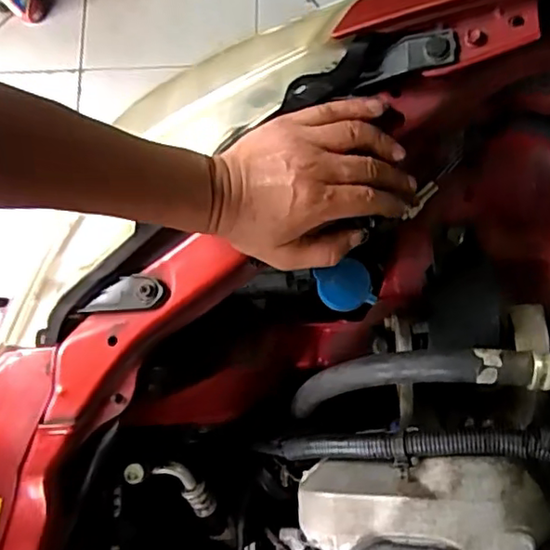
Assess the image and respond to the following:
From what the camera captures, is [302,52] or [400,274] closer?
[302,52]

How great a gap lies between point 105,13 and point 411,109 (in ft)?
3.954

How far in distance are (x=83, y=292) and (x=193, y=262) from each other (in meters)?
0.111

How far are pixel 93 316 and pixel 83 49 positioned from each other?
44.84 inches

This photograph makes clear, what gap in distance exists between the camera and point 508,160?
0.541 metres

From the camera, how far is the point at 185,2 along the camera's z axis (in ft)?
4.716

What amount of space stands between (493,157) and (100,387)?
1.325 ft

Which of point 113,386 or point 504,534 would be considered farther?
point 113,386

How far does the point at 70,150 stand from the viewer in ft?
1.183

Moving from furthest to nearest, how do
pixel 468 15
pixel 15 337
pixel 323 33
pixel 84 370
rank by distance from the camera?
pixel 15 337 > pixel 84 370 > pixel 323 33 > pixel 468 15

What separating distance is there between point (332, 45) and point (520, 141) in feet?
0.701

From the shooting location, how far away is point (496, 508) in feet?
1.384

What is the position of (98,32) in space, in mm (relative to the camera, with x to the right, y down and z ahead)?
(-397, -560, 1453)

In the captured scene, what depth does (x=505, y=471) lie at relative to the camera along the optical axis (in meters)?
0.430

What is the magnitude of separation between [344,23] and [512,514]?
0.381m

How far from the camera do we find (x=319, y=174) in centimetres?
42.0

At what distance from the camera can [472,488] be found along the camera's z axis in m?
0.432

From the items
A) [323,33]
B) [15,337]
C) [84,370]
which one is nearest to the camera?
[323,33]

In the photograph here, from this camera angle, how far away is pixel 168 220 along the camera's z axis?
426 millimetres

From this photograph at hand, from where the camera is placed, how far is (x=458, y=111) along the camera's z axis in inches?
18.12

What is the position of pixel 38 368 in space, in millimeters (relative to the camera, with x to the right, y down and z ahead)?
(-200, 81, 545)

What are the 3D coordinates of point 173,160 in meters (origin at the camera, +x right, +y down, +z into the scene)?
(-0.069, -0.081, 0.434)

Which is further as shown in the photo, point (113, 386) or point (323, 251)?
point (113, 386)
